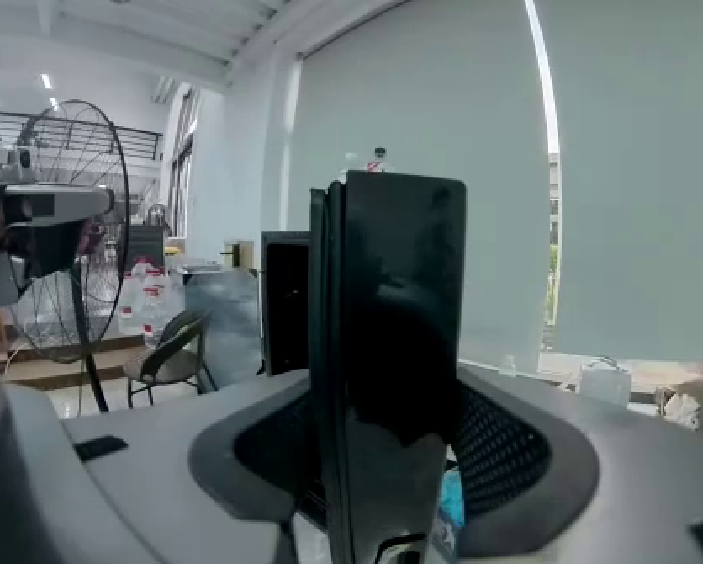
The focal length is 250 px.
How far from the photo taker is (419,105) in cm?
107.6

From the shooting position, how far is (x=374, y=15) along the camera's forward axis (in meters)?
1.168

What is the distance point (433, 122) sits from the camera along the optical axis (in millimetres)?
1044

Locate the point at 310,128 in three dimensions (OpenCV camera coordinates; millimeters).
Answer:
(-330, -1096, 1668)

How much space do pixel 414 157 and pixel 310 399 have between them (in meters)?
1.277

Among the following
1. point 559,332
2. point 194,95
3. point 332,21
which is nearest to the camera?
point 559,332

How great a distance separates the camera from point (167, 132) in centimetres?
540.1

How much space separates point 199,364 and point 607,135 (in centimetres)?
204.9

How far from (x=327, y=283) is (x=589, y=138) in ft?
3.766

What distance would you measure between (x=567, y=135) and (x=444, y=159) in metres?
0.542

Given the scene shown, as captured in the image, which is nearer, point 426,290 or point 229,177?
point 426,290

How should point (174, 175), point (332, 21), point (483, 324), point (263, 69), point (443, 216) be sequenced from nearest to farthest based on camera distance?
1. point (443, 216)
2. point (483, 324)
3. point (332, 21)
4. point (263, 69)
5. point (174, 175)

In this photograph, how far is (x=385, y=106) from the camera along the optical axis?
121.3cm

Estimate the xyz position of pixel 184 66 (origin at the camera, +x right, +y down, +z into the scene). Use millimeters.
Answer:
(-1854, -2125, 1917)

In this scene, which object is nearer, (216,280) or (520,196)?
(520,196)

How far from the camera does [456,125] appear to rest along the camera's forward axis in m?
0.967

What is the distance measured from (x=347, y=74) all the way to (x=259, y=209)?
1126 mm

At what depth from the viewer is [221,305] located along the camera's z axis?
169.1 centimetres

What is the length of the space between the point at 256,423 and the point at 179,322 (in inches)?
68.42

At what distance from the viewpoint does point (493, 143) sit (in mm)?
872

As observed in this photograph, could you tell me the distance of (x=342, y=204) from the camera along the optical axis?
0.086 meters

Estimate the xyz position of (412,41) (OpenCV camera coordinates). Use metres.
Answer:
(0.296, -1.332, 1.026)

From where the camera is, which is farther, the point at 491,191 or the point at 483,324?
the point at 483,324
